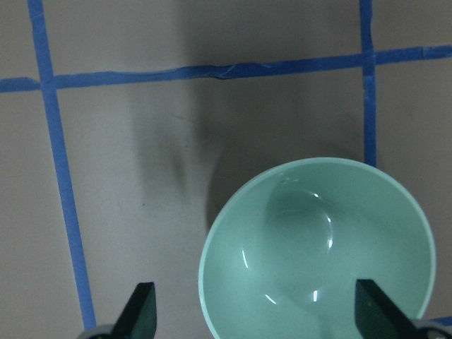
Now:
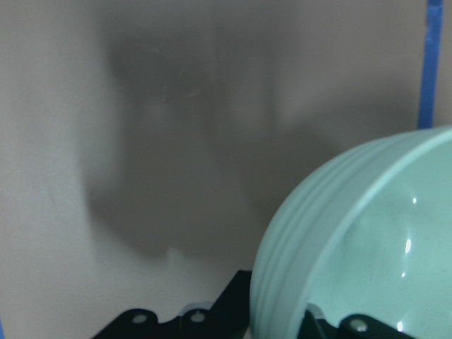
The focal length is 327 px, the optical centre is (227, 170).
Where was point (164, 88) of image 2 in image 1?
[186, 139]
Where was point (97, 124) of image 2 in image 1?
[147, 162]
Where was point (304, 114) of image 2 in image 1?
[278, 151]
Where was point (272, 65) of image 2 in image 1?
[255, 121]
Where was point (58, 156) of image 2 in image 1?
[124, 182]
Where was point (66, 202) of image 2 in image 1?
[128, 209]
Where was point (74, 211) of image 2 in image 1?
[133, 215]
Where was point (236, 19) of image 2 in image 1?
[230, 95]
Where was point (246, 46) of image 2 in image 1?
[237, 111]
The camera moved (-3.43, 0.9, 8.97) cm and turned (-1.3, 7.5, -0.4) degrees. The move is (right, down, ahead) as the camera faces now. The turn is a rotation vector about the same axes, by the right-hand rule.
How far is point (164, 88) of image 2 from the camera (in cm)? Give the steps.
Same point in image 1: (186, 139)
Lens distortion: small
With the camera's turn undone = (186, 139) rotated by (1.3, -7.5, 0.4) degrees = (142, 130)
Shift in y = 130 − 88 = 42 px
Pixels from centre = 130 − 170 = -40 px
Depth = (focal length × move down − pixels from centre × move ahead) ÷ shift = (327 × 0.9 − (-40) × 8.97) ÷ 42 = (294.3 − (-358.8)) ÷ 42 = 653.1 ÷ 42 = 15.6 cm
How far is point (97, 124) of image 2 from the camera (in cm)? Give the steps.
Same point in image 1: (147, 162)
Lens distortion: small
With the camera's turn undone = (147, 162) rotated by (1.3, -7.5, 0.4) degrees = (100, 153)
Shift in y = 153 − 124 = 29 px
Pixels from centre = 153 − 170 = -17 px
Depth = (focal length × move down − pixels from centre × move ahead) ÷ shift = (327 × 0.9 − (-17) × 8.97) ÷ 29 = (294.3 − (-152.49)) ÷ 29 = 446.79 ÷ 29 = 15.4 cm
